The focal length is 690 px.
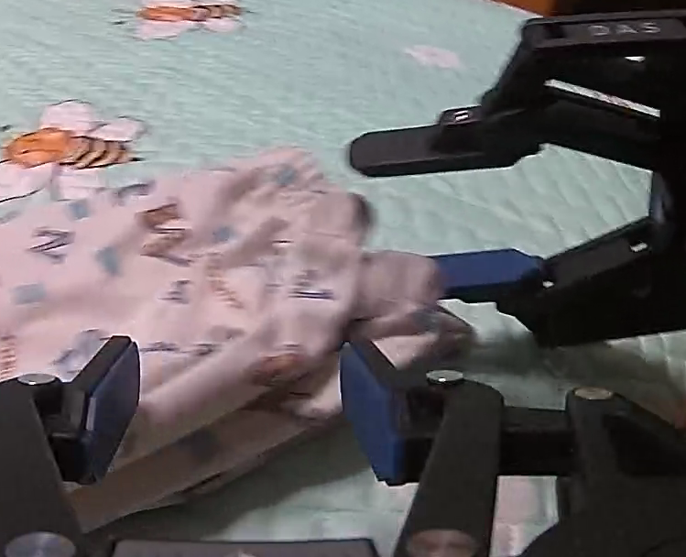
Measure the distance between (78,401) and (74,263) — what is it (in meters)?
0.146

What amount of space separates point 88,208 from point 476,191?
0.208m

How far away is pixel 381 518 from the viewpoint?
0.652 ft

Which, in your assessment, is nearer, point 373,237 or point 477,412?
point 477,412

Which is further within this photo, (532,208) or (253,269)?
(532,208)

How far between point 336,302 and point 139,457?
8.0 centimetres

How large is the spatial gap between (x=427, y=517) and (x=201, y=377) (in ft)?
0.395

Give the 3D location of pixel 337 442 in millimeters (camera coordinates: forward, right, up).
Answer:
(223, -1, -54)

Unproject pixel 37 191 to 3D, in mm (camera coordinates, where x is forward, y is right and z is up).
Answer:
(339, -163, 44)

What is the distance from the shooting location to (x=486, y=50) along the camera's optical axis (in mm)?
593

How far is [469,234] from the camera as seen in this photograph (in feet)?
1.098

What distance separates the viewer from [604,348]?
0.272 meters

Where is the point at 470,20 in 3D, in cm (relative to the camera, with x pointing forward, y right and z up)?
(65.9, 13.7, 25.9)

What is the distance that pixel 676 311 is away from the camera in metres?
0.242

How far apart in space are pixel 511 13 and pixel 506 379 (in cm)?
55.6

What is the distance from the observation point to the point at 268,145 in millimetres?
407

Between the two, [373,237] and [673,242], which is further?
[373,237]

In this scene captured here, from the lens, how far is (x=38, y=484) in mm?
73

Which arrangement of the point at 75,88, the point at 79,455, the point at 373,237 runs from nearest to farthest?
the point at 79,455, the point at 373,237, the point at 75,88

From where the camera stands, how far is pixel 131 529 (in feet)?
0.606

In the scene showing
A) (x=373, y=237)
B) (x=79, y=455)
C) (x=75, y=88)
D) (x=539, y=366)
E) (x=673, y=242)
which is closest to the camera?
(x=79, y=455)

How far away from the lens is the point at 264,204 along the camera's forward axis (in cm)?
27.1
